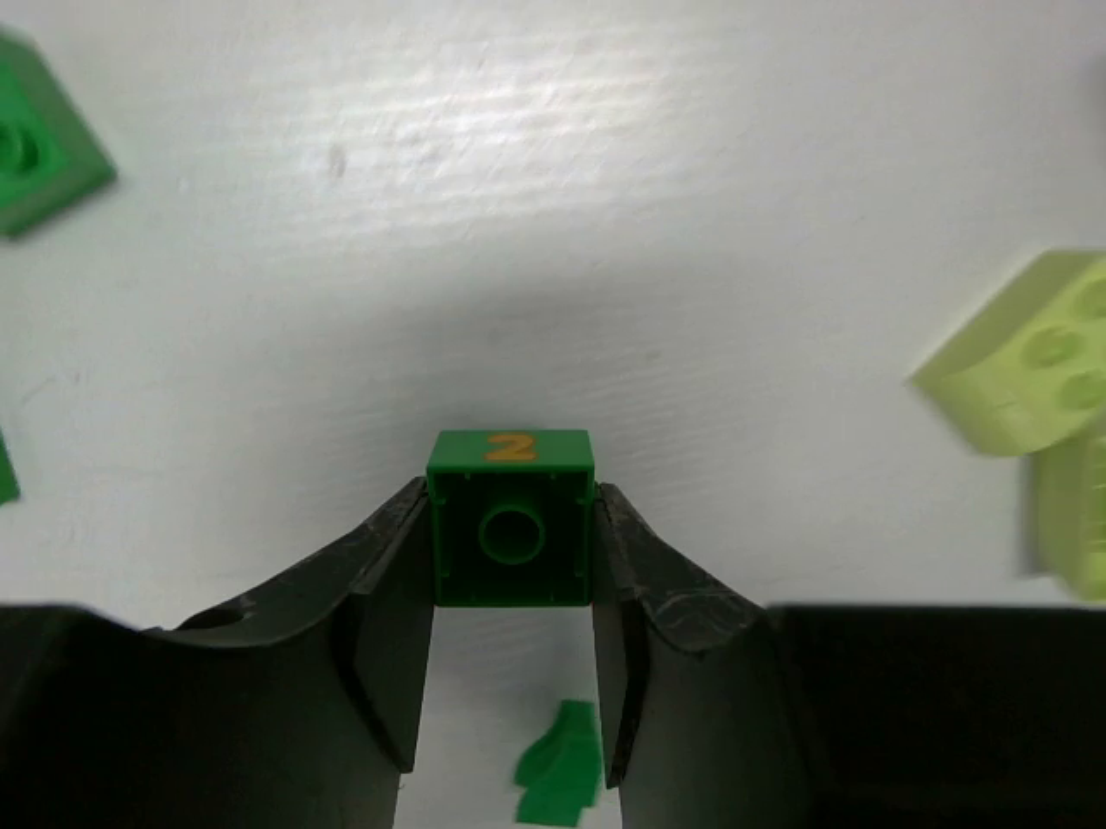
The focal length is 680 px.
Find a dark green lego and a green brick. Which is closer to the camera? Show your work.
Dark green lego: at (512, 493), depth ≈ 12.6 cm
Green brick: at (1020, 380), depth ≈ 16.4 cm
Comparison: 12.6 < 16.4
Closer: dark green lego
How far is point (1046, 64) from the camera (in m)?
0.162
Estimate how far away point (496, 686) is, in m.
0.198
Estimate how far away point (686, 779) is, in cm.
6.0
